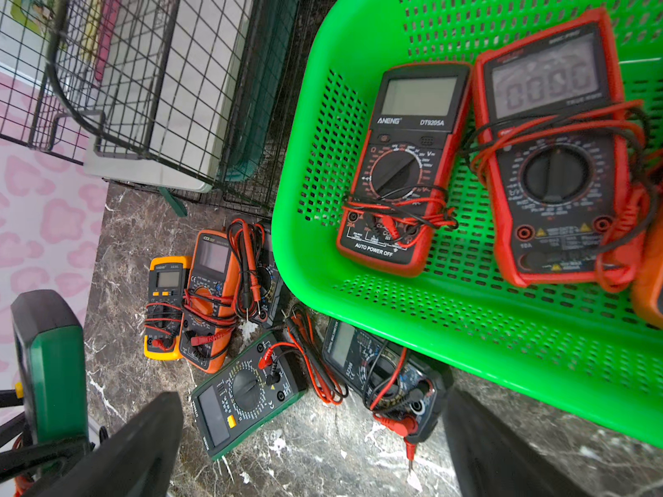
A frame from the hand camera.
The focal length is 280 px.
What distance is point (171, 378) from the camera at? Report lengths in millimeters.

Roughly 430 millimeters

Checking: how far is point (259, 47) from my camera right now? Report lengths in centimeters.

Roughly 25.3 centimeters

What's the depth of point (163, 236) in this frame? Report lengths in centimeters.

Roughly 48.2 centimeters

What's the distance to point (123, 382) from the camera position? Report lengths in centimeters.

Roughly 48.7 centimeters

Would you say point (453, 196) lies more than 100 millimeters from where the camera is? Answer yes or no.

Yes

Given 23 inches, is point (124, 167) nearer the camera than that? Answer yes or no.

Yes

